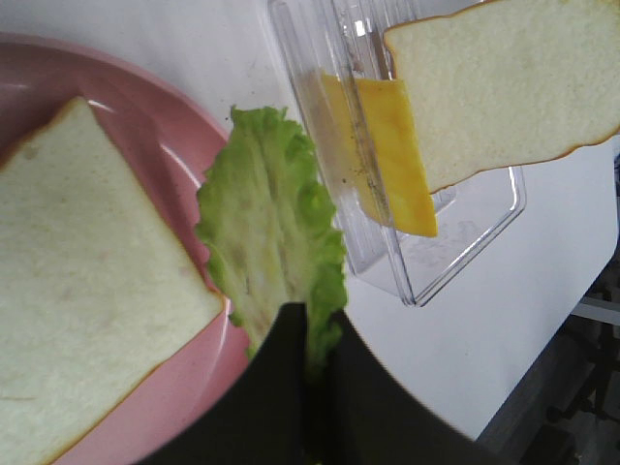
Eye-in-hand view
Input: Compute the depth of the point at (392, 291) in camera coordinates. Use mm. Return JSON.
Output: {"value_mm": 278}
Input: What's the z-distance of the point at (482, 20) from the camera, in mm? Return JSON.
Output: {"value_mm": 276}
Input: Quick check: how far is the point at (482, 20) from the point at (392, 291), in mm? Return JSON.
Output: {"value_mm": 164}
Input: What's the depth to the point at (526, 33), in mm? Return JSON.
Output: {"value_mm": 275}
Input: camera-to-point at (171, 317) minus camera-to-point at (59, 314), in mm? Return JSON.
Output: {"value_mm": 27}
Input: Find the depth of the point at (158, 388). Use mm. Return JSON.
Output: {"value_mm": 222}
